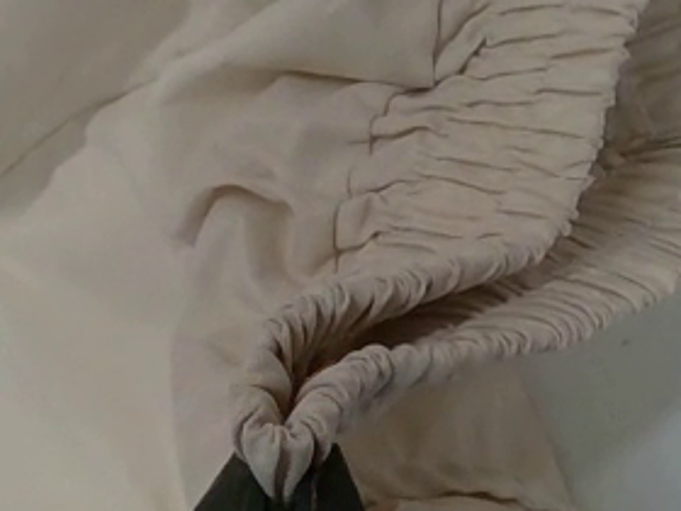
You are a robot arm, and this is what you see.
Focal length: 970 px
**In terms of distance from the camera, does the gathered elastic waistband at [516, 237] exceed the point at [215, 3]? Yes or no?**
no

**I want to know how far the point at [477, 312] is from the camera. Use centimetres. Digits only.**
17.6

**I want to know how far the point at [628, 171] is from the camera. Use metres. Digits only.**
0.220

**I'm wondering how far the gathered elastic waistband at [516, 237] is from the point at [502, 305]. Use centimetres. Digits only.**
1.3

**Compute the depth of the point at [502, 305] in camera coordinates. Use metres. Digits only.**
0.179

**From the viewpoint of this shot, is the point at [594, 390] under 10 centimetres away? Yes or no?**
no

